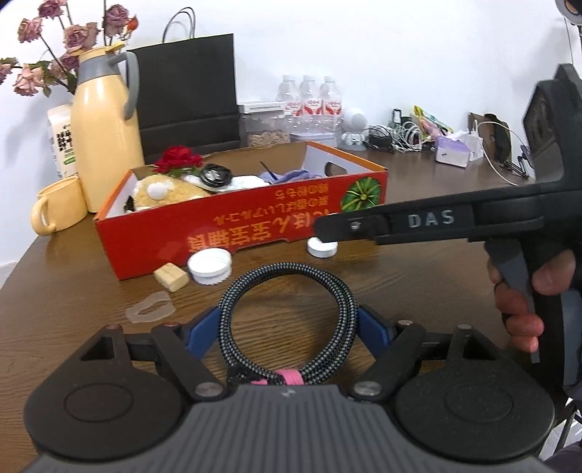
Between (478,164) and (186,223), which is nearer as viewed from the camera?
(186,223)

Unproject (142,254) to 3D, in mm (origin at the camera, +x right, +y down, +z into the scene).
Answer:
(-145, 11, 239)

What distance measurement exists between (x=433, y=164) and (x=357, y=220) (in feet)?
2.211

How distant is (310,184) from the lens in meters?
0.273

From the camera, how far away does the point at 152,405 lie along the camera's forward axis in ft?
0.160

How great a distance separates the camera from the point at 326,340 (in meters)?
0.185

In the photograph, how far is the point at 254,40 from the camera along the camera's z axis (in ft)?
1.907

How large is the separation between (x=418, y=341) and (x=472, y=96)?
4.499 feet

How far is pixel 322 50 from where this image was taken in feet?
2.143

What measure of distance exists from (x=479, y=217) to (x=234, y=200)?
0.679 feet

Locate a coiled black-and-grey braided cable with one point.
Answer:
(289, 320)

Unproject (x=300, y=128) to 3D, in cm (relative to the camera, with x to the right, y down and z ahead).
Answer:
(3.0, -31.5, 69.9)

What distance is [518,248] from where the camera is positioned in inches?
3.79

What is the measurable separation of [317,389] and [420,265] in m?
0.236

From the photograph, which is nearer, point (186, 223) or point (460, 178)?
point (186, 223)

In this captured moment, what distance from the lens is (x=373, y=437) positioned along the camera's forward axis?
0.043 meters

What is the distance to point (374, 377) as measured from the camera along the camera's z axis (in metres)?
0.065

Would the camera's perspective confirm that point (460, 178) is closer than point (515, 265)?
No
